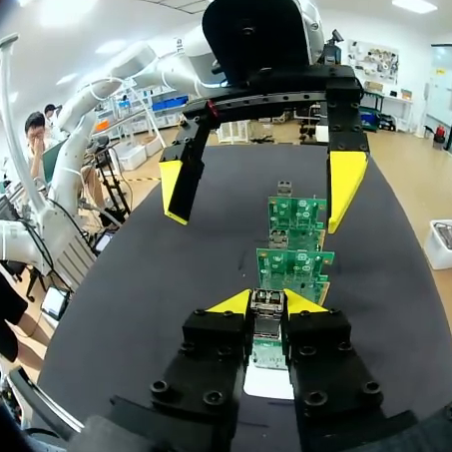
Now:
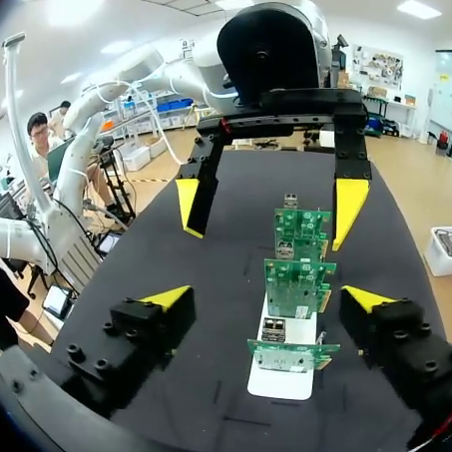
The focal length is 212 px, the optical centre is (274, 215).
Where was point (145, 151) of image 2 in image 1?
[141, 150]
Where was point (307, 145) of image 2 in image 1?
[304, 140]
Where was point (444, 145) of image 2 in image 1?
[441, 138]
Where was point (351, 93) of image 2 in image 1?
[344, 69]
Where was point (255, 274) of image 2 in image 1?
[250, 269]
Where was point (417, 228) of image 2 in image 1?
[416, 221]
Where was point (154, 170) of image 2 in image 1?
[150, 168]
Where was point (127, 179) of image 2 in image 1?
[123, 178]
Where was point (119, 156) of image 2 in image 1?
[114, 155]
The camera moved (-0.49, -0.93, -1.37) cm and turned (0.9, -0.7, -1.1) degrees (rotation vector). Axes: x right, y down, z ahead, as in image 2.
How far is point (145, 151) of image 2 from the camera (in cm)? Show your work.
Match in image 1: (141, 150)
Lens distortion: too large to triangulate
Estimated depth ~ 265.5 cm
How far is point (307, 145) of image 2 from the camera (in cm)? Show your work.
Match in image 1: (304, 140)
Lens distortion: small
Without the rotation = (304, 140) rotated by (-0.9, 0.7, 1.1) degrees = (308, 144)
Shift in x = 308 - 307 = 1 px, too small to triangulate
Estimated depth ~ 276.7 cm
